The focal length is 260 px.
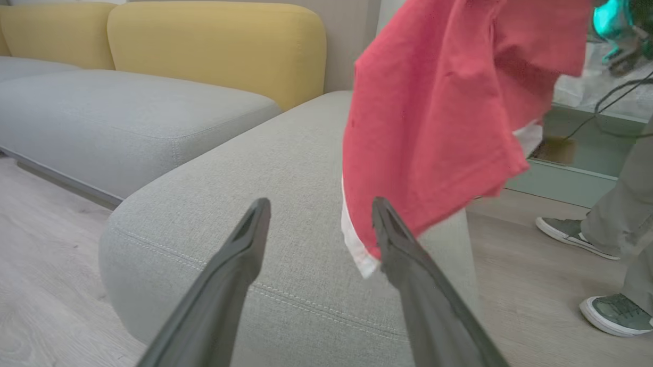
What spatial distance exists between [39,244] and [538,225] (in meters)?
1.695

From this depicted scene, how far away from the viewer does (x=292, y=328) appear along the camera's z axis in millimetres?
294

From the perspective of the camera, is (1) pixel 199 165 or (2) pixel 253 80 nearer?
(1) pixel 199 165

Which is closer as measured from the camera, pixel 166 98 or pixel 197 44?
pixel 166 98

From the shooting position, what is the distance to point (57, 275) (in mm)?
652

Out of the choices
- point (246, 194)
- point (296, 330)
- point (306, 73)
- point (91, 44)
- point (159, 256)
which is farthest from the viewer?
point (91, 44)

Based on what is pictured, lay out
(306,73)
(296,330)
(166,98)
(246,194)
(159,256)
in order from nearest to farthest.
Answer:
(296,330)
(159,256)
(246,194)
(166,98)
(306,73)

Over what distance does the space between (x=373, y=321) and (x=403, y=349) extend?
1.60 inches

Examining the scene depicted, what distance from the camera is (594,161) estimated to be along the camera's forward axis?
1.071 m

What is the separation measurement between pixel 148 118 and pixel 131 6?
1.020 m

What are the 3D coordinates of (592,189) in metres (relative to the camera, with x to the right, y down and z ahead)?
(1.189, 0.027, 1.102)

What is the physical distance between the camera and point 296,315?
29.6cm

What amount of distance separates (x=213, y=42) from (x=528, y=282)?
4.785ft

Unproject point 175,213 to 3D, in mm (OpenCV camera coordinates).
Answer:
(-220, 43, 379)

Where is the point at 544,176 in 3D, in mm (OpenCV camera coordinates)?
(1007, -30, 1164)

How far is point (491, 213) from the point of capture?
1055 mm

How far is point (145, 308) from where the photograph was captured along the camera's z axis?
1.226 ft

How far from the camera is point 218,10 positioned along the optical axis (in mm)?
1060

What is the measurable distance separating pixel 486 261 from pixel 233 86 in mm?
1188

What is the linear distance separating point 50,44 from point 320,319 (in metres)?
2.267

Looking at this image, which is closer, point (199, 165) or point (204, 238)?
point (204, 238)

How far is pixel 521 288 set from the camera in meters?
0.739

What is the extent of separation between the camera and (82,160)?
77.4 cm
